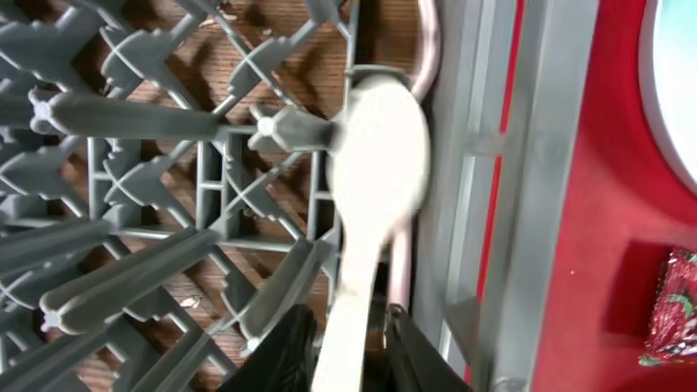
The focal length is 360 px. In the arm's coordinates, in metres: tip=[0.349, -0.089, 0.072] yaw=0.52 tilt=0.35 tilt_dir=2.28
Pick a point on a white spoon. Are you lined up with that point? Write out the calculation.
White spoon: at (375, 152)
Where the gripper would land: (358, 248)
Offset right in the image ≈ 0.007 m
Offset up in the image ≈ 0.045 m
Image right, in the arm's axes = (cos(yaw), sin(yaw)) = (cos(0.52), sin(0.52)) = (0.868, 0.497)
Image up, in the arm's axes = (-sin(yaw), cos(yaw)) = (-0.497, 0.868)
Move = offset right × image right + offset up × image up = 0.007 × (0.868, 0.497) + 0.045 × (-0.497, 0.868) = (-0.016, 0.043) m
New position = tip + move = (0.349, -0.089) + (-0.016, 0.043) = (0.333, -0.046) m
Length of the move = √((-0.016)² + 0.043²) = 0.046 m
Lined up (within 0.02 m)? 0.046 ≥ 0.02, so no
